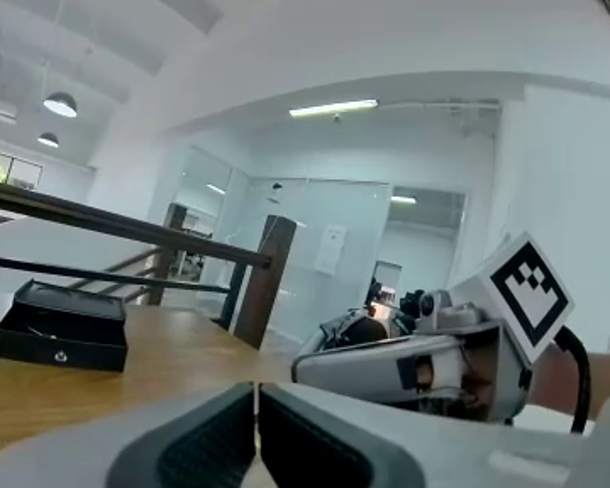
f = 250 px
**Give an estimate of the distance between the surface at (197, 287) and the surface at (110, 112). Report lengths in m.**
5.32

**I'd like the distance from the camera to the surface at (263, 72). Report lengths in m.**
1.90

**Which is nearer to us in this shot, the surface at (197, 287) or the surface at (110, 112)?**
surface at (197, 287)

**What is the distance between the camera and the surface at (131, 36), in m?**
2.55

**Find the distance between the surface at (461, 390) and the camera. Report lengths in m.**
0.14

